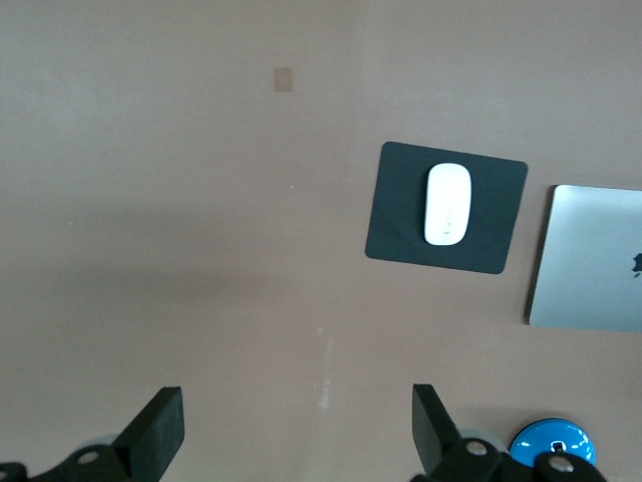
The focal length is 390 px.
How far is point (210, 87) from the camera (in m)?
0.498
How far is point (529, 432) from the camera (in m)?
0.622
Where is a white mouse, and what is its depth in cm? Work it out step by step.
Location: (448, 190)
Endpoints: (445, 245), (450, 162)
Span in the image = √((450 - 445)² + (245 - 162)²) = 83 px
Physical span ≈ 11.3 cm
Depth = focal length · physical span / span in the image = 390 · 11.3 / 83 = 53.1 cm
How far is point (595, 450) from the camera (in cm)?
64.7
